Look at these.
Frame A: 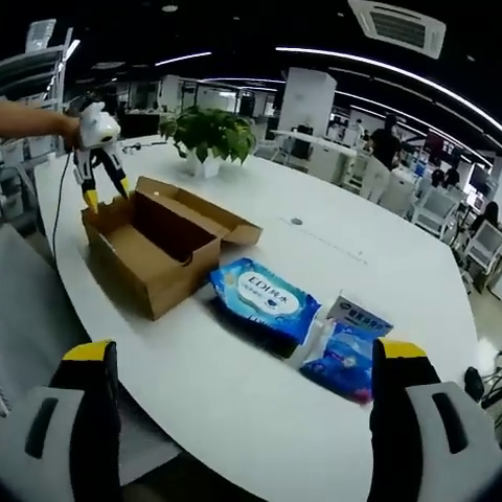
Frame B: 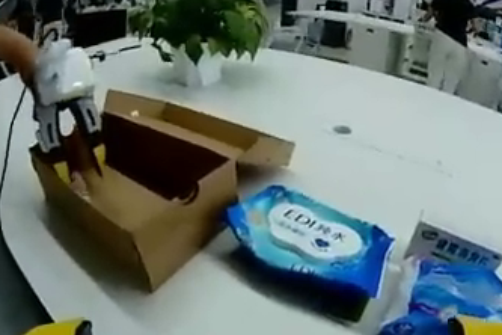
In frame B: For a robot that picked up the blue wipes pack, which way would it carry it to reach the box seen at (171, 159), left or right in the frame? Left
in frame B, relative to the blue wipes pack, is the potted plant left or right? Left
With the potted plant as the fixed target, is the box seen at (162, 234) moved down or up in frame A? Up
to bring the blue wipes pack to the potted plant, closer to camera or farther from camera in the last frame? Farther
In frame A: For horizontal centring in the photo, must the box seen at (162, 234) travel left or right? Right
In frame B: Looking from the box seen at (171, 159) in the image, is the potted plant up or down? Up
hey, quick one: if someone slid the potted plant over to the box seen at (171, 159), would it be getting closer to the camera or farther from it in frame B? Closer
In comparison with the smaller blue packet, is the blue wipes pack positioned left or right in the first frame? Left
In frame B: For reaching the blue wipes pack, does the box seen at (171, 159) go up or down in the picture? Down
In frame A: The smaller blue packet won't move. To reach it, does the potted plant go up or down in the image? Down
